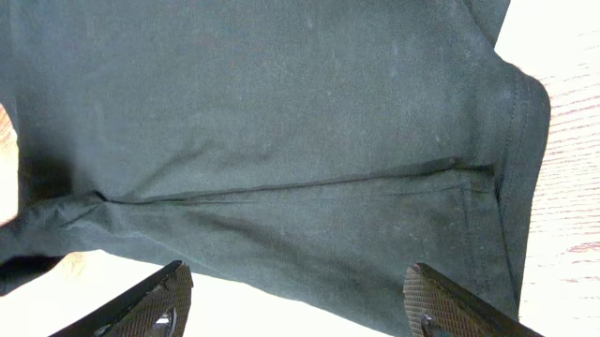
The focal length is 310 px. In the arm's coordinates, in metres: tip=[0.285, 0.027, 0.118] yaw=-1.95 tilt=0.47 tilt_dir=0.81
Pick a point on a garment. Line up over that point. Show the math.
Garment: pixel (288, 143)
Going straight down, the gripper lands at: (378, 174)
Offset right in the image ≈ -0.069 m
Offset up in the image ≈ 0.017 m
Image right, in the arm's axes = (cos(yaw), sin(yaw)) = (cos(-1.95), sin(-1.95)) = (-0.370, -0.929)
Image up, in the arm's axes = (-sin(yaw), cos(yaw)) = (0.929, -0.370)
Move = offset right × image right + offset up × image up = -0.069 × (-0.370, -0.929) + 0.017 × (0.929, -0.370) = (0.041, 0.058) m
Target = tip + move = (0.285, 0.027) + (0.041, 0.058) = (0.326, 0.085) m
Length of the move = √(0.041² + 0.058²) = 0.071 m
Lined up before moving (within 0.02 m)? 0.071 ≥ 0.02, so no
